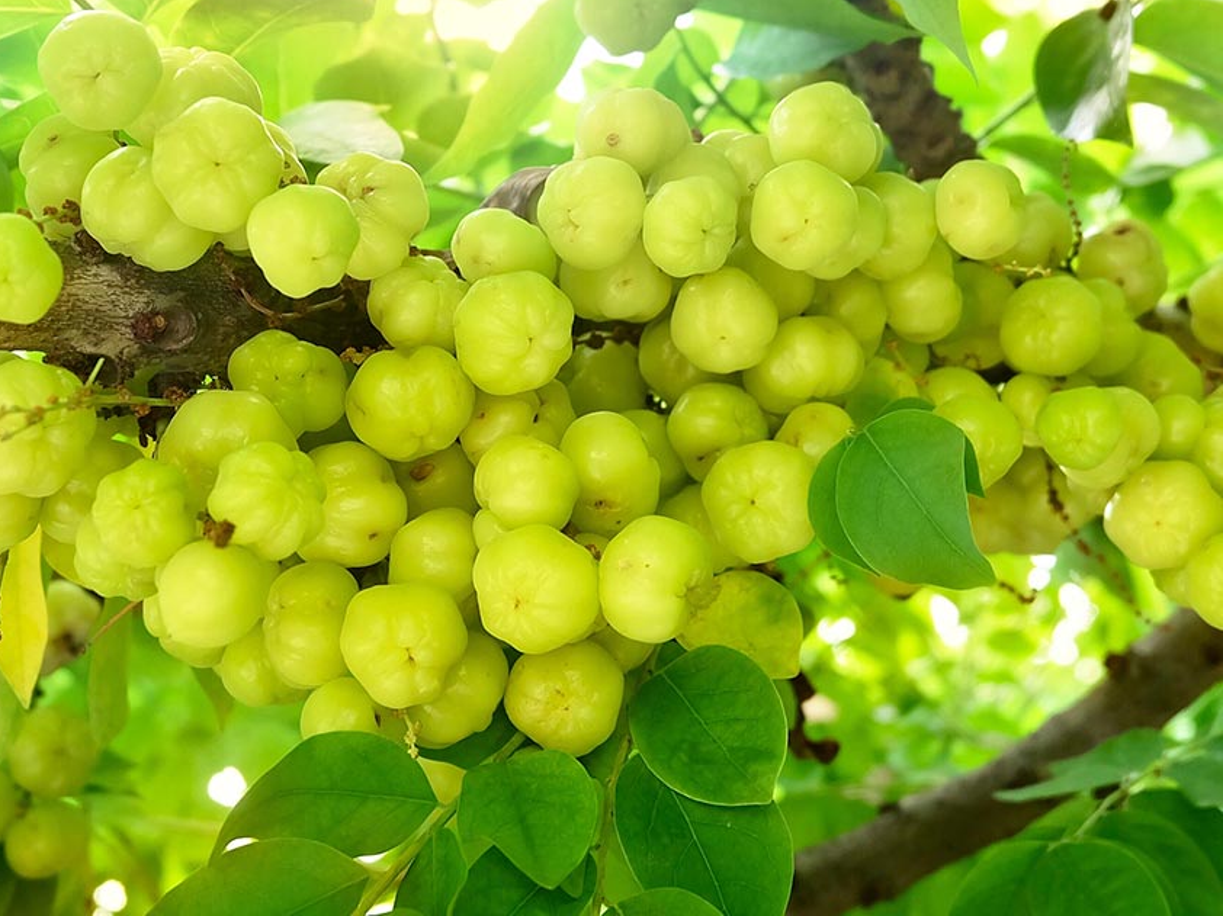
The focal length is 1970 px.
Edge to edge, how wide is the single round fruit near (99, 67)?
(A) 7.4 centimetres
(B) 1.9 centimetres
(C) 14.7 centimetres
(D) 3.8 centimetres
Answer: B
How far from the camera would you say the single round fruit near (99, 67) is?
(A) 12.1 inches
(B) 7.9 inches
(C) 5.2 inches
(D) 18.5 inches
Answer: A
